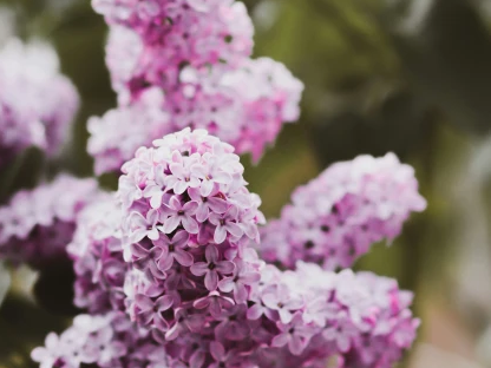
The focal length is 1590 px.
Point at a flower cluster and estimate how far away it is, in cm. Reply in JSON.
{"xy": [213, 296], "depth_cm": 56.6}
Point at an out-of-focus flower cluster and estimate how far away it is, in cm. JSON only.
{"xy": [181, 40], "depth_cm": 63.4}
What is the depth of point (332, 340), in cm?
61.5
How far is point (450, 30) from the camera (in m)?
0.875
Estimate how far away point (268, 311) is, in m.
0.586
